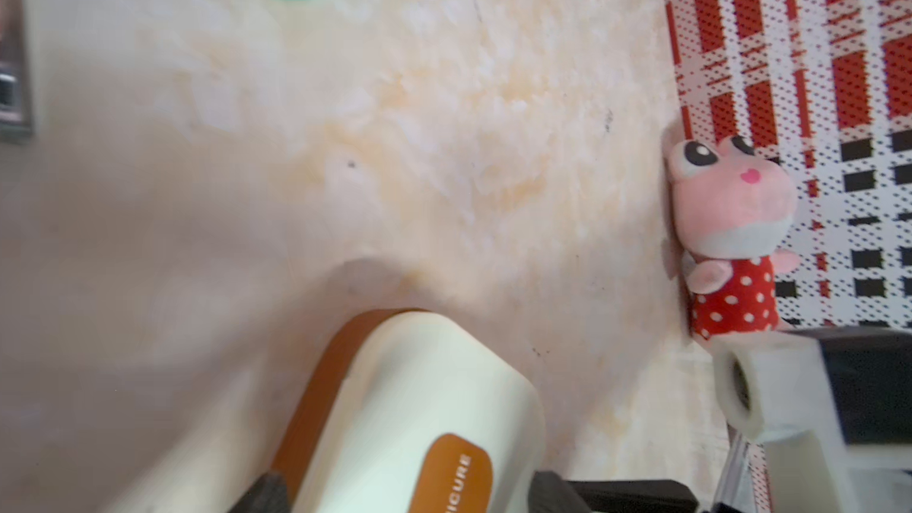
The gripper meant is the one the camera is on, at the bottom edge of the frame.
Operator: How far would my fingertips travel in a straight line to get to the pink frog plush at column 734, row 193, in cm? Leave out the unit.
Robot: 38.7
